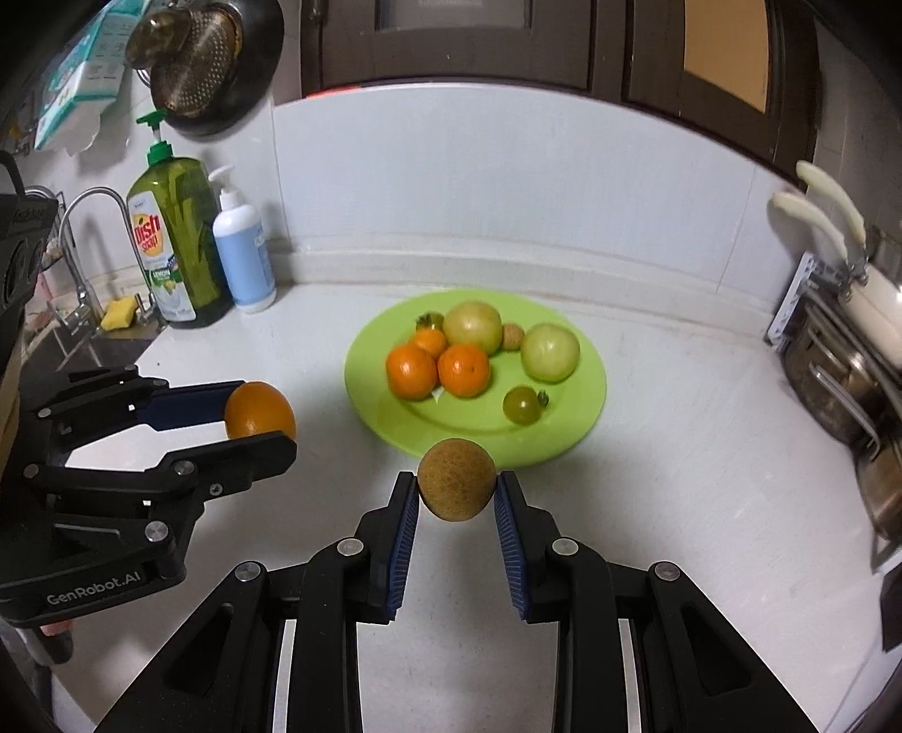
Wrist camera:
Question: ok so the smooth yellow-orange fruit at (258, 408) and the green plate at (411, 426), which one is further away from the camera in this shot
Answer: The green plate lies farther out.

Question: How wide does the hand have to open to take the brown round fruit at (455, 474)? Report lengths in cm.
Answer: The brown round fruit at (455, 474): about 2.6 cm.

